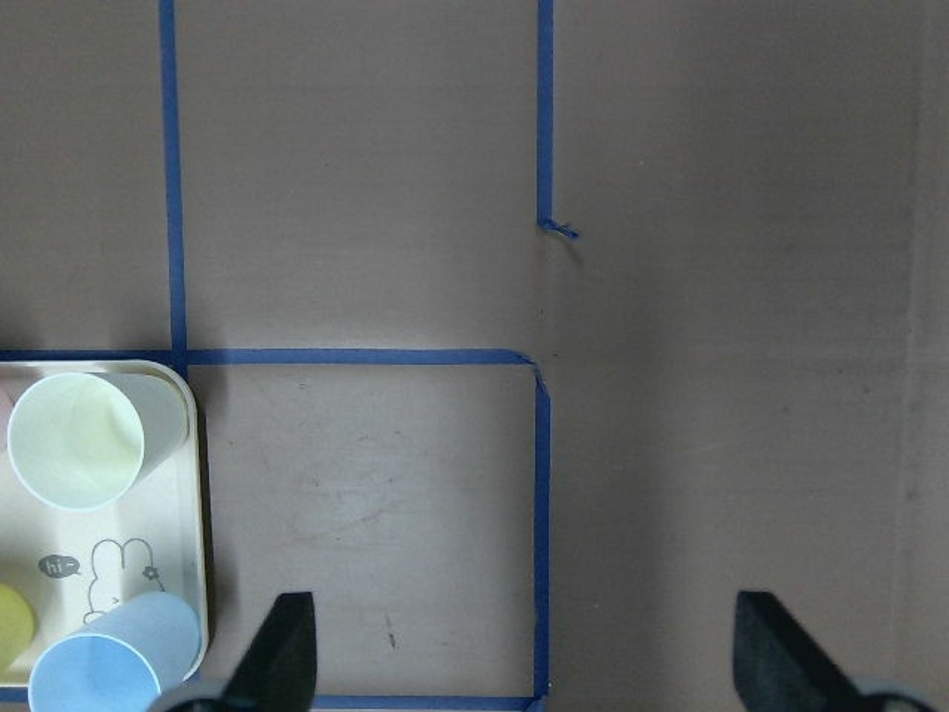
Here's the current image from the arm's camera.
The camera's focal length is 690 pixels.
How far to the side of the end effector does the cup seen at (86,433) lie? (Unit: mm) It's 265mm to the left.
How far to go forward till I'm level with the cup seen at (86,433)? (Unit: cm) 27.7cm in the pointing direction.
